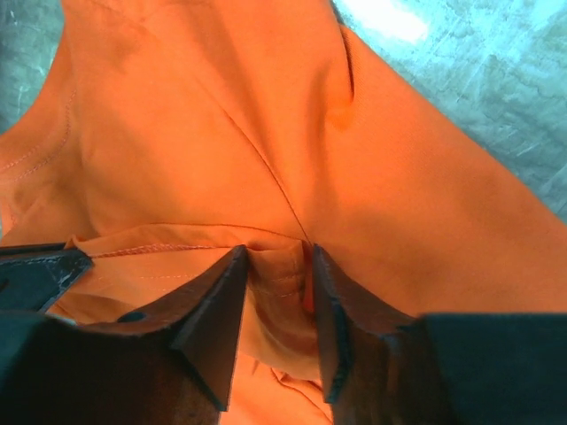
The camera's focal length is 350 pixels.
Checking: how far is the spot at pixel (230, 377) from my camera right now?
A. 0.114 m
B. 0.190 m
A.
Give the 3D distance separating the spot at pixel (230, 377) and the spot at pixel (135, 168).
A. 0.070 m
B. 0.104 m
B.
Using depth, how far is the spot at pixel (180, 258) from the spot at pixel (340, 223)?
A. 0.043 m
B. 0.080 m
C. 0.013 m
D. 0.023 m
B.
